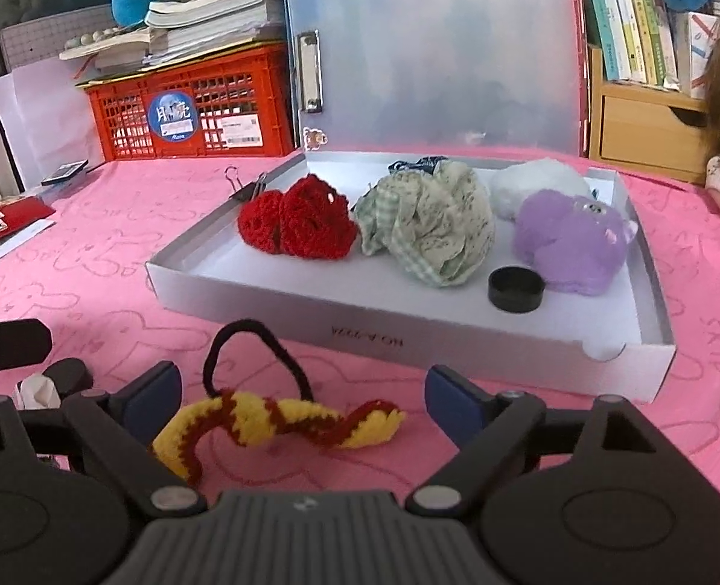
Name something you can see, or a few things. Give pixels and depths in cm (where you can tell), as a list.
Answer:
- tray [408, 341]: 20.7 cm
- yellow hair tie [276, 426]

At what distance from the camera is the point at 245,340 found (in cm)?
24.5

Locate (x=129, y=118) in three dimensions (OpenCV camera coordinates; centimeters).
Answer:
(-36.0, -27.4, 60.6)

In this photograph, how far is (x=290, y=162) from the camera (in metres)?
0.41

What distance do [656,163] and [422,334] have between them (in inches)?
15.13

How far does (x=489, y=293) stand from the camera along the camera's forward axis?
0.25 meters

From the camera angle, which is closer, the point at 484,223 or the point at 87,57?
the point at 484,223

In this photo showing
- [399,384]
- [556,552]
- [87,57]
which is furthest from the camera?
[87,57]

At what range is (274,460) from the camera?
0.586 ft

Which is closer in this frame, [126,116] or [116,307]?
[116,307]

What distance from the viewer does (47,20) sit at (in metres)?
0.50

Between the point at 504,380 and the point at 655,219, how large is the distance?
239 mm

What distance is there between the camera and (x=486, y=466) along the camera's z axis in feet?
0.22

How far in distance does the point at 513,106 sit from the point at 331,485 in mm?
415

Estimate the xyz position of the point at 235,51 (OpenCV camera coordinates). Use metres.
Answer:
(-0.143, -0.288, 0.468)

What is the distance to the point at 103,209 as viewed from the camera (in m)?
0.46

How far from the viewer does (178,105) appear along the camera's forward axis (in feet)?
1.84

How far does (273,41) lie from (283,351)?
0.42 m
